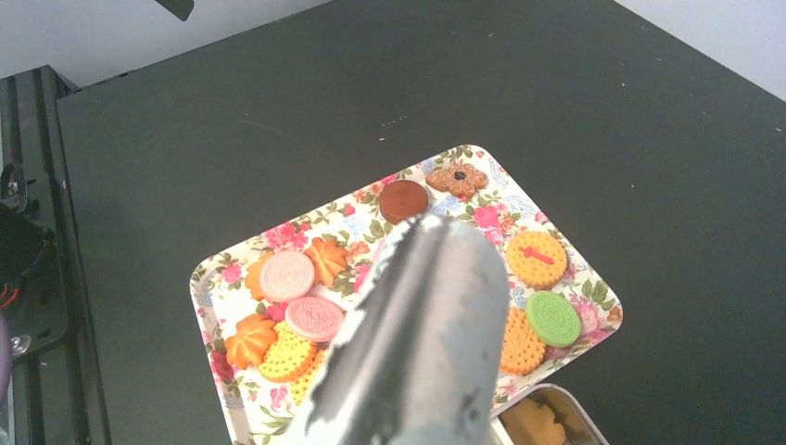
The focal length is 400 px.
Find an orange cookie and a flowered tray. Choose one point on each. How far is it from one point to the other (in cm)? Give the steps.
Orange cookie: pixel (536, 254), depth ≈ 32.9 cm
Flowered tray: pixel (500, 210), depth ≈ 37.0 cm
Difference in the image plane ≈ 4.1 cm
Depth difference = 37.0 - 32.9 = 4.1 cm
Straight-line distance = √(difference in the image plane² + depth difference²) = √(4.1² + 4.1²) = 5.8 cm
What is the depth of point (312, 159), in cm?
41.8
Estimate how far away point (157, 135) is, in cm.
44.8
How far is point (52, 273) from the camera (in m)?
0.347
